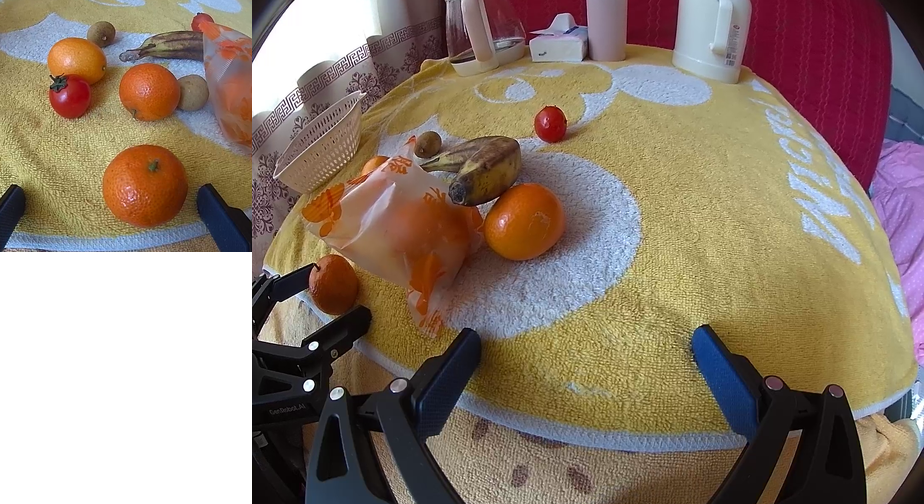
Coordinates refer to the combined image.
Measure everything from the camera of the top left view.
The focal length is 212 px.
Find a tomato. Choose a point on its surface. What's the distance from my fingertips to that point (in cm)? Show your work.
Where the fingertips would meet: pixel (109, 182), depth ≈ 13.1 cm
Tomato: pixel (69, 95), depth ≈ 12.8 cm
Ahead = object depth - fingertip depth = 12.8 - 13.1 = -0.3 cm
Right of the fingertips ≈ -2.4 cm
Down from the fingertips ≈ -5.4 cm
Total distance = √(ahead² + right² + down²) = √((-0.3)² + (-2.4)² + (-5.4)²) = 5.9 cm
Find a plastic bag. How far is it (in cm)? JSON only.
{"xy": [245, 95], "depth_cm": 8.9}
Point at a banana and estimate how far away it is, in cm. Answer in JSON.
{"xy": [167, 46], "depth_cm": 17.0}
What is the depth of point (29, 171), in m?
0.12
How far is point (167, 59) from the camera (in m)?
0.19
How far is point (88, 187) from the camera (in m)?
0.11
